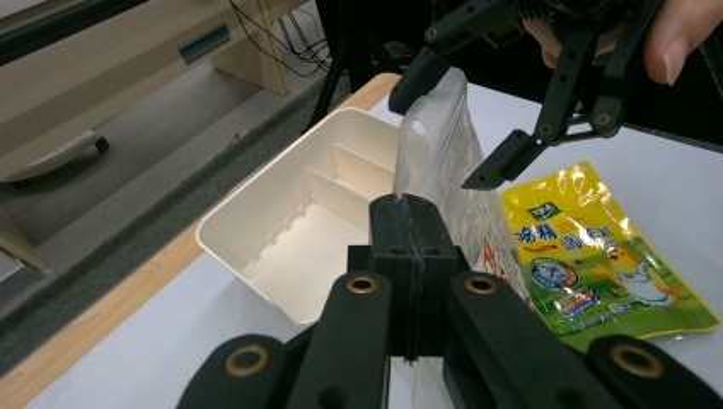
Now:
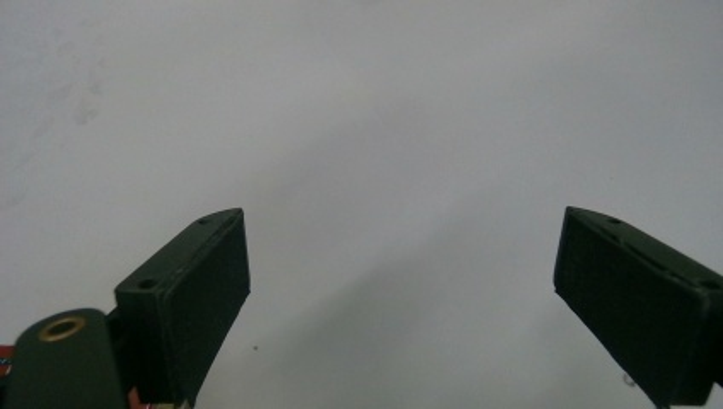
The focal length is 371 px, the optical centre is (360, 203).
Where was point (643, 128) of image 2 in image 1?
out of view
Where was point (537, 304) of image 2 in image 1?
out of view
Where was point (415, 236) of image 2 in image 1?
out of view
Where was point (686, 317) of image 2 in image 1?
on the gripper
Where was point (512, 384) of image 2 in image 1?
out of view
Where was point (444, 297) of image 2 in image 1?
out of view
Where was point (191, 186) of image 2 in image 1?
out of view
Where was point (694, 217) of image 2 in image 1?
out of view
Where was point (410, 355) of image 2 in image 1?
out of view
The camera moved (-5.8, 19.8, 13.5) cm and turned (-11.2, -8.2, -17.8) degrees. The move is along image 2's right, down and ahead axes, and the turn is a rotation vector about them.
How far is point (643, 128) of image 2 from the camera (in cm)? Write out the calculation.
In image 1: out of view, so can't triangulate
Depth ≈ 17.6 cm
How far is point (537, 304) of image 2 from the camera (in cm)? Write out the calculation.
In image 1: out of view, so can't triangulate
Depth ≈ 13.7 cm
